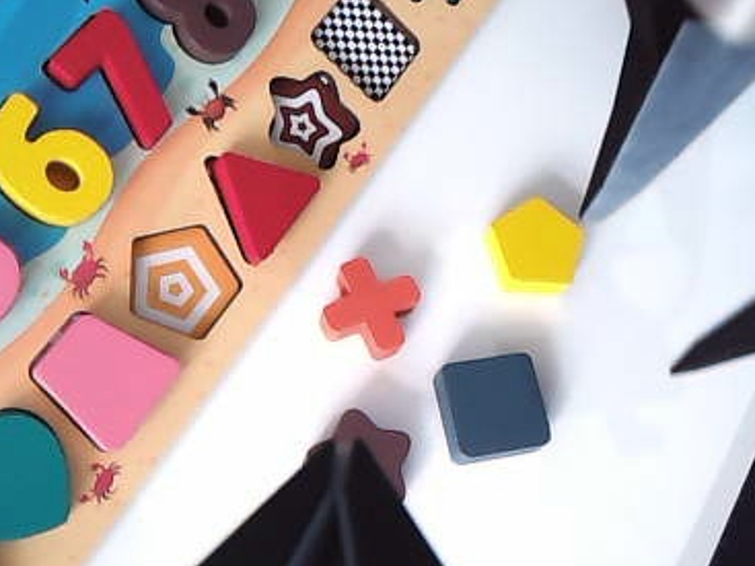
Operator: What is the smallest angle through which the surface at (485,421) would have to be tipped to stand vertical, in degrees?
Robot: Roughly 89°.
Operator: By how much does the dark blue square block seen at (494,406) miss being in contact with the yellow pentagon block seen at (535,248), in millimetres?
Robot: Roughly 27 millimetres.
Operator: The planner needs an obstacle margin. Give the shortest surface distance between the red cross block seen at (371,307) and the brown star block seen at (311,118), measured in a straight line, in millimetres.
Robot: Roughly 37 millimetres.
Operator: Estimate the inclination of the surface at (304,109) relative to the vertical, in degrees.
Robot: Roughly 73°.
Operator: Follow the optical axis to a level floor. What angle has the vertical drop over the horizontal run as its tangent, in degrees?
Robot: Roughly 65°.
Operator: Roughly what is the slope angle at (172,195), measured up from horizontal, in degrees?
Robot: Roughly 17°.
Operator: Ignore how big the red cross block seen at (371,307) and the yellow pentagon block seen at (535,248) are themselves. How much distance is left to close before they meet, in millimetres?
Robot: Roughly 33 millimetres.
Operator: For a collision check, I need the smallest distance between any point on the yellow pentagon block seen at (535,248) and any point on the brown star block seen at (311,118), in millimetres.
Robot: Roughly 62 millimetres.
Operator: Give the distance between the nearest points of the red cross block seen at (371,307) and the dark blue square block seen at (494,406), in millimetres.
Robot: Roughly 18 millimetres.
